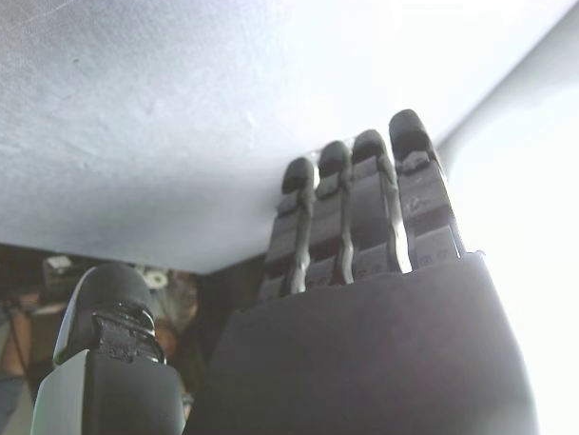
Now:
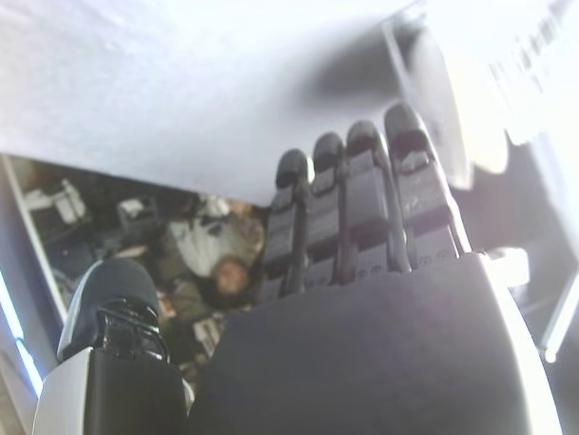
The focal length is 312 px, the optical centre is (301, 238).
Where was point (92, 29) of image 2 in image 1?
[78, 158]
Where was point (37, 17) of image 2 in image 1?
[34, 150]
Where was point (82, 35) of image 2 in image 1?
[67, 161]
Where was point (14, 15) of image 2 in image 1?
[15, 149]
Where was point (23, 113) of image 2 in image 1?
out of view
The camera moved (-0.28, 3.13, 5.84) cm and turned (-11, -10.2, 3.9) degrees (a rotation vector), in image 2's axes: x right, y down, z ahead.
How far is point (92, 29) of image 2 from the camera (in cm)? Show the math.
In image 1: (78, 158)
Lens distortion: small
With the camera's turn undone = (78, 158) rotated by (11, 10.2, -3.9) degrees = (136, 116)
Parallax in y = 116 - 29 = 87 px
Pixels from centre = 116 - 238 = -122 px
Depth = (focal length * move down - pixels from centre * move ahead) / parallax = (312 * 3.13 - (-122) * 5.84) / 87 = (976.56 - (-712.48)) / 87 = 1689.04 / 87 = 19.4 cm
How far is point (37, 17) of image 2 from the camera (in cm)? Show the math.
In image 1: (34, 150)
Lens distortion: too large to triangulate
Estimated depth: about 16.7 cm
